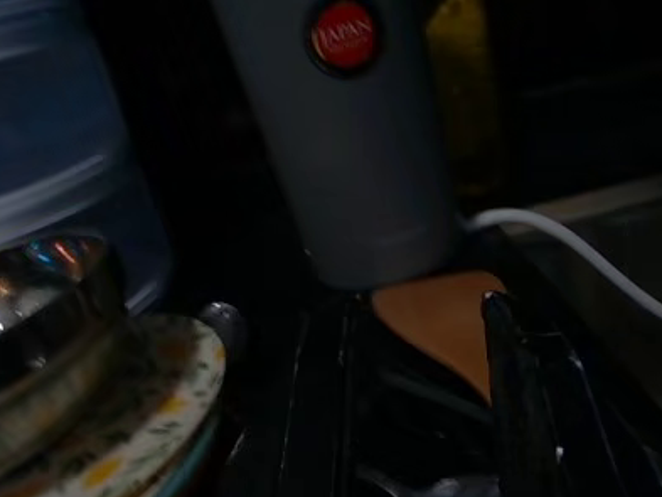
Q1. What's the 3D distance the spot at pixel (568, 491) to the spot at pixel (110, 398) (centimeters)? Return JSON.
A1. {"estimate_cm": 32}

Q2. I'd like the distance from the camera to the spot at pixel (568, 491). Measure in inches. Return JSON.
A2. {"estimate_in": 3}

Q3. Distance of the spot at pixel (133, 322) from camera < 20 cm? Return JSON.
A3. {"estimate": false}

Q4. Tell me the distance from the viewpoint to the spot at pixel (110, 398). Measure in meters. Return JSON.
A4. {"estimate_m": 0.35}

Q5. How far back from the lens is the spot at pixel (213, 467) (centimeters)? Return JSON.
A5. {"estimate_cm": 31}

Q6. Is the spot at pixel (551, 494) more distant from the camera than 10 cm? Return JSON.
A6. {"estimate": false}

